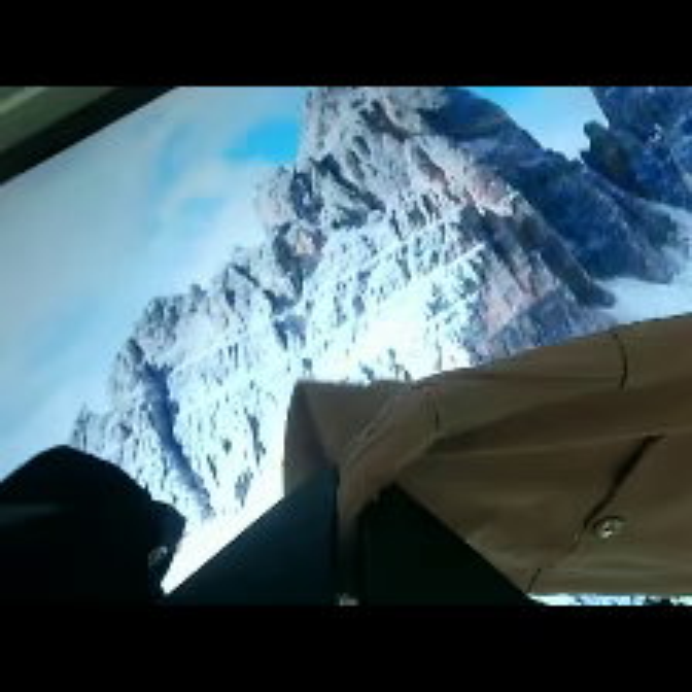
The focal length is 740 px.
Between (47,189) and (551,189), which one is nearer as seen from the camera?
(551,189)

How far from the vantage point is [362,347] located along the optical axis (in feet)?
1.882

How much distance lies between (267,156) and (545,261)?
0.905ft

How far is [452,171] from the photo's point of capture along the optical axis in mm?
596

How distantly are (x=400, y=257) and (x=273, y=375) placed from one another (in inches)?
5.41

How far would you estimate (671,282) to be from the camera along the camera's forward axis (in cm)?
50.0

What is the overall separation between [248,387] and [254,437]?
43 millimetres

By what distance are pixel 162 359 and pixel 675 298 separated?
0.404 meters

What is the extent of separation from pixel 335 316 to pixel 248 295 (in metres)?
0.085

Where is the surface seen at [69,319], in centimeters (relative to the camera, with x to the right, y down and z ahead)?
(-23.8, -3.6, 69.9)

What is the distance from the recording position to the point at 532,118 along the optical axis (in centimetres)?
58.5

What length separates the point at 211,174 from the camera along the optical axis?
0.693 meters

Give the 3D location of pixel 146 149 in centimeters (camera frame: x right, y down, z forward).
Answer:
(-17.4, -20.7, 73.6)

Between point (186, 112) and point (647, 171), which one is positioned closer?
point (647, 171)

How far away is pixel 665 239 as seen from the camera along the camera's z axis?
1.678 feet

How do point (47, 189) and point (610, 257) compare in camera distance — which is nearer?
point (610, 257)

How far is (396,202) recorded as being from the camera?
60.6cm

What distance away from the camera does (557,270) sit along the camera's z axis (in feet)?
1.753

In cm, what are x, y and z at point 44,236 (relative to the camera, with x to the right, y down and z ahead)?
(-28.0, -12.3, 74.9)

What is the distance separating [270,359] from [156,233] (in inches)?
7.41

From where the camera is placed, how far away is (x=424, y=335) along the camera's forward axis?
0.558 metres
